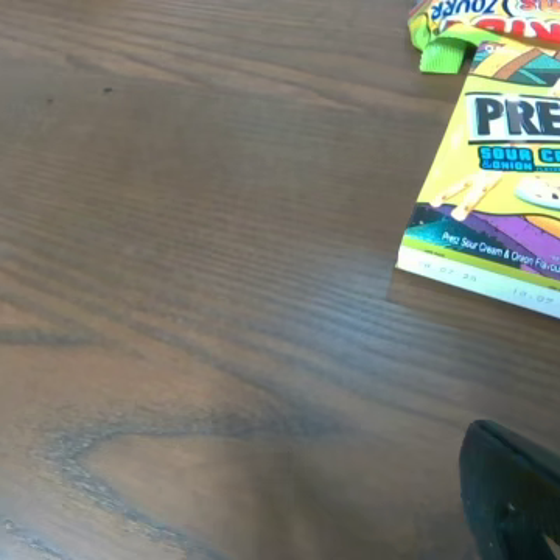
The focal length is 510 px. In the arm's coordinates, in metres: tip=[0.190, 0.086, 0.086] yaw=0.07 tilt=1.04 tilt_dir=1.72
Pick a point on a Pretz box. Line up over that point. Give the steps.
Pretz box: at (534, 179)
Going straight down, the gripper lands at: (240, 537)
Offset right in the picture ~ 0.126 m
Offset up in the picture ~ 0.127 m
Picture right, in the arm's axes = (cos(yaw), sin(yaw)) = (cos(0.07), sin(0.07)) = (0.998, 0.070)
Picture up, in the arm's axes = (-sin(yaw), cos(yaw)) = (-0.070, 0.998)
Move = offset right * picture right + offset up * picture up = 0.126 * (0.998, 0.070) + 0.127 * (-0.070, 0.998) = (0.117, 0.136) m
Goal = tip + move = (0.190, 0.086) + (0.117, 0.136) = (0.307, 0.222) m
Length of the move = sqrt(0.117**2 + 0.136**2) = 0.179 m
Already lined up (within 0.02 m)? 0.179 >= 0.02, so no
